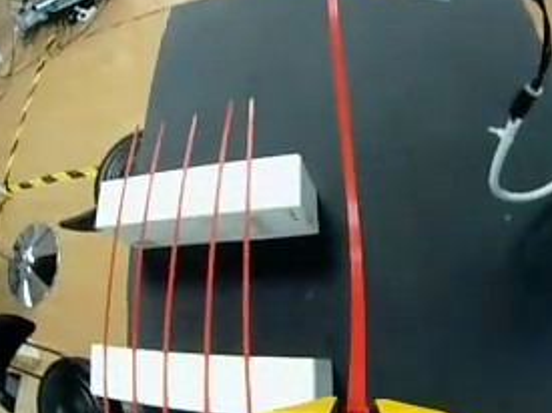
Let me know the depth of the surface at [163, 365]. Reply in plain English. The surface at [163, 365] has a depth from the camera of 43.6 centimeters.
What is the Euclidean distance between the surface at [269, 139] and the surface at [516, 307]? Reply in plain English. The 3D distance between the surface at [269, 139] and the surface at [516, 307] comes to 42.0 centimeters.
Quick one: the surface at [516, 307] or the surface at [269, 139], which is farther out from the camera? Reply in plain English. Between the surface at [269, 139] and the surface at [516, 307], the more distant from the lens is the surface at [269, 139].
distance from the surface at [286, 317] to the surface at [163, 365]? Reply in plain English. Between the surface at [286, 317] and the surface at [163, 365], the distance is 17.3 centimeters.
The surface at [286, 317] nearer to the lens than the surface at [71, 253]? Yep
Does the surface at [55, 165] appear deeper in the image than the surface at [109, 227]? Yep
